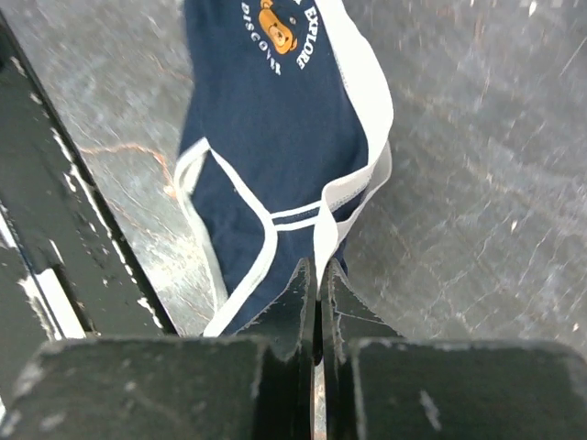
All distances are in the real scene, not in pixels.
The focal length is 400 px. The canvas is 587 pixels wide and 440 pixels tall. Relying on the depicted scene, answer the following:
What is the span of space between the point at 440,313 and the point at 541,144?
0.435 feet

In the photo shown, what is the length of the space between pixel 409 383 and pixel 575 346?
26.7 cm

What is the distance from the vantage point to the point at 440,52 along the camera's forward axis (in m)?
0.273

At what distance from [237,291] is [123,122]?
151 millimetres

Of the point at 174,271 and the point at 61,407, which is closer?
the point at 61,407

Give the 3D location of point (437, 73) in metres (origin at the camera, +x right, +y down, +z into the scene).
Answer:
(0.102, -0.103, 0.270)

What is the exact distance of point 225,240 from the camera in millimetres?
269

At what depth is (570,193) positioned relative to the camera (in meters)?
0.245

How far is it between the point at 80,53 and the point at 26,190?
0.362 ft

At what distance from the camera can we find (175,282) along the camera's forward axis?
27.4 cm

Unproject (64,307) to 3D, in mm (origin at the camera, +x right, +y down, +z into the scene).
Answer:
(-155, 60, 282)

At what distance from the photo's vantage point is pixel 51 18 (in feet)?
1.057

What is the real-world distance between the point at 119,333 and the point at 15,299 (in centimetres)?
7.8

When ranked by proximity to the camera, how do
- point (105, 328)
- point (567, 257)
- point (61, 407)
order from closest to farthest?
point (61, 407) < point (567, 257) < point (105, 328)

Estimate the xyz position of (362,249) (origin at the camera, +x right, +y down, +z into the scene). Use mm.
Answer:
(46, 20, 259)

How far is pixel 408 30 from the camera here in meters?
0.279

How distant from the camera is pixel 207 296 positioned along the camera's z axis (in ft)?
0.883

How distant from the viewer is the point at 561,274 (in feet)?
0.781

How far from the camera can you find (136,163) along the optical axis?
292mm

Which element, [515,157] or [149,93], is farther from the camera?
[149,93]

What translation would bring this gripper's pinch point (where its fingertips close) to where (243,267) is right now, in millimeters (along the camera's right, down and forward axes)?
(-42, 14, 113)

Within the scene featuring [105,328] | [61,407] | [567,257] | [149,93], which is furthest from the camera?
[149,93]

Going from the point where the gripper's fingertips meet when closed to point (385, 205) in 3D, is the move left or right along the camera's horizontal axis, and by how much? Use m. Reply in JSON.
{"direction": "right", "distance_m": 0.052}

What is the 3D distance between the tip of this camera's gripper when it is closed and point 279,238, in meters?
0.096

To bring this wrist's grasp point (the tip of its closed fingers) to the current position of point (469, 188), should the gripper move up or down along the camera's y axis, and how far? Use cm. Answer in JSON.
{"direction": "up", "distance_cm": 3.8}

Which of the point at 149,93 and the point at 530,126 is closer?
the point at 530,126

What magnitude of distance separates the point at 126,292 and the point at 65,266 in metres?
0.049
